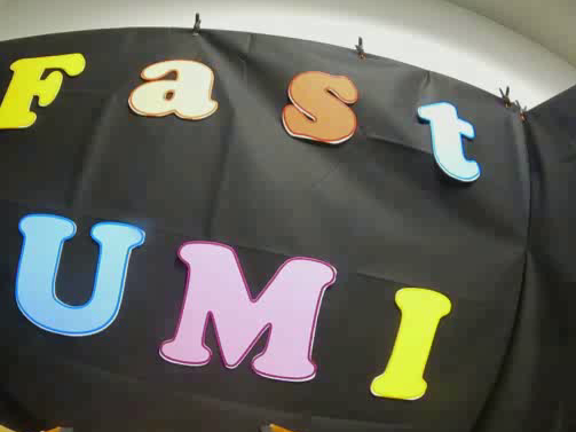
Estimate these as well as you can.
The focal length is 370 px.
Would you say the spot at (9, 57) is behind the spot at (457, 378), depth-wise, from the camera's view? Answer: yes
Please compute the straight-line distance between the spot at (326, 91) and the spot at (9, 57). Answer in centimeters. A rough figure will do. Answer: 107
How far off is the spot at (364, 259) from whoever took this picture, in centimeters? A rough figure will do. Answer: 86
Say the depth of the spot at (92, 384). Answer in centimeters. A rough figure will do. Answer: 69
